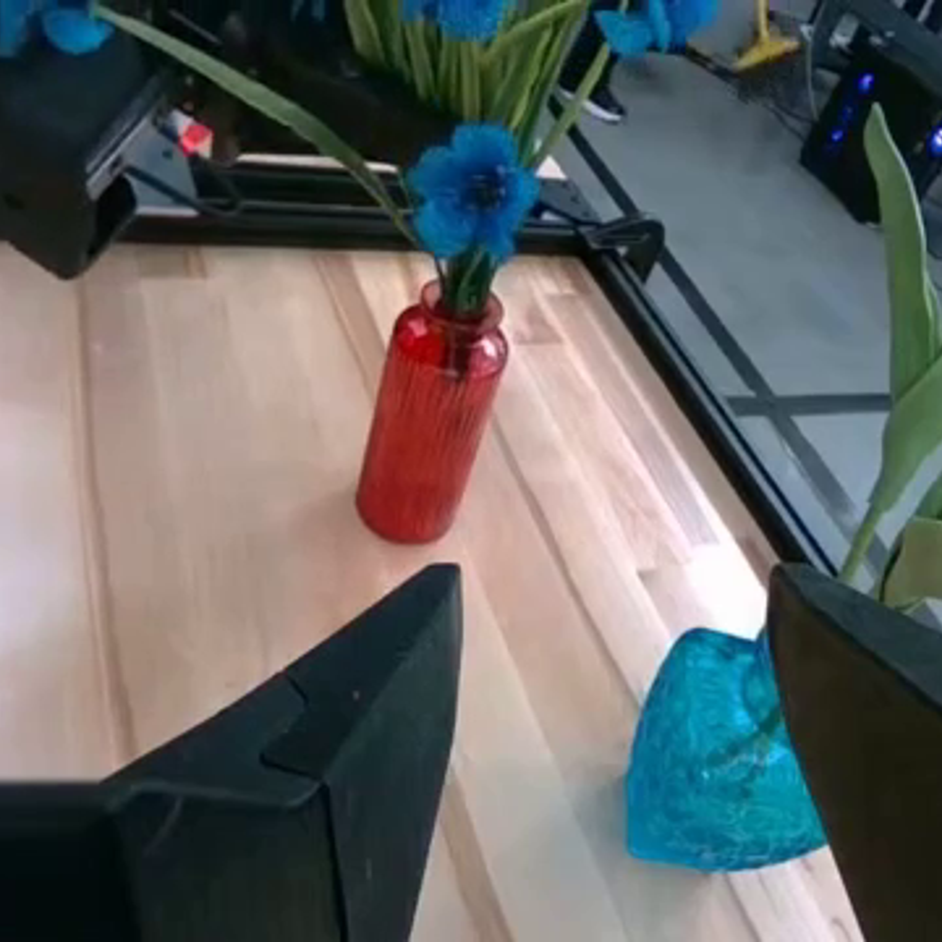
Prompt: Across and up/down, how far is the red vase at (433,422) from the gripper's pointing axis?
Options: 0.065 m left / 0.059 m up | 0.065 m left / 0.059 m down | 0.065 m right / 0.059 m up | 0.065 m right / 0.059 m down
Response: 0.065 m left / 0.059 m down

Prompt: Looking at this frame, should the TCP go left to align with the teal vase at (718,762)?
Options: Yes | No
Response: No

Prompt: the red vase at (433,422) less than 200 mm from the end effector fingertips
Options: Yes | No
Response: No

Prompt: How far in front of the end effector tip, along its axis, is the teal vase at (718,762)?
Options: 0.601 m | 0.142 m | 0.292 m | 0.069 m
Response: 0.142 m

